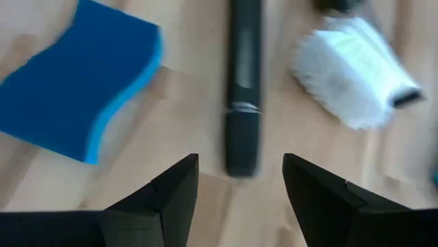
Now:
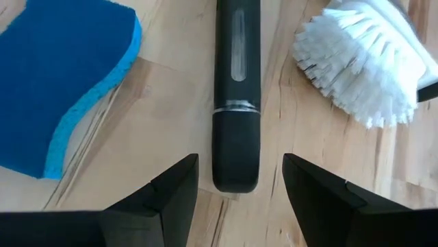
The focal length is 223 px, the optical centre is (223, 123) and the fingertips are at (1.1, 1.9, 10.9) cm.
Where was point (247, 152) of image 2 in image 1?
[252, 146]
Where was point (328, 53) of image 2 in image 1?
[320, 66]
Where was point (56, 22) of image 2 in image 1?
[95, 36]
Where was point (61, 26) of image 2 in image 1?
[99, 40]
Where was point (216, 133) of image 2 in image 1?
[227, 129]
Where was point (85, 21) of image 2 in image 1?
[118, 36]
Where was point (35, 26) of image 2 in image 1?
[78, 40]
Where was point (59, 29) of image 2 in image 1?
[97, 42]
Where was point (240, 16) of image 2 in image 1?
[247, 34]
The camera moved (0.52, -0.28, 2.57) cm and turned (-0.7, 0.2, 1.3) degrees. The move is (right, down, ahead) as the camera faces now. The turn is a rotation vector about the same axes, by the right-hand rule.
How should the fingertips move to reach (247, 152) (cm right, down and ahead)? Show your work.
Match in image 1: (252, 146)
Lens distortion: small
Corrected for the turn = (252, 146) rotated by (0.7, -0.2, -1.3) degrees = (252, 143)
Shift in y = 143 - 152 = -9 px, too small to triangulate
Depth by eye ~ 11.0 cm
Right of the camera = (x - centre x) * depth / focal length = (247 - 223) * 11.0 / 223 = 1.2 cm
Down from the camera = (y - centre y) * depth / focal length = (152 - 123) * 11.0 / 223 = 1.4 cm
Offset = (right, down, depth) - fingertips = (1.2, 1.4, 11.0) - (1.1, 1.9, 10.9) = (0.1, -0.5, 0.1) cm
If I closed now, would that point be between the fingertips? yes
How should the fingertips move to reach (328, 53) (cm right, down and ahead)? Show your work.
Match in image 1: (320, 66)
Lens distortion: small
Corrected for the turn = (320, 66) rotated by (0.7, -0.2, -1.3) degrees = (318, 61)
Shift in x = 318 - 328 = -10 px
Pixels from centre = 318 - 223 = 95 px
Depth = (focal length * move right - pixels from centre * move ahead) / shift = (223 * 0.52 - 95 * 2.57) / (-10) = (115.96 - 244.15) / (-10) = -128.19 / (-10) = 12.8 cm
Right of the camera = (x - centre x) * depth / focal length = (328 - 223) * 12.8 / 223 = 6.0 cm
Down from the camera = (y - centre y) * depth / focal length = (53 - 123) * 12.8 / 223 = -4.0 cm
Offset = (right, down, depth) - fingertips = (6.0, -4.0, 12.8) - (1.1, 1.9, 10.9) = (4.9, -5.9, 1.9) cm
If I closed now, would that point be between the fingertips? no
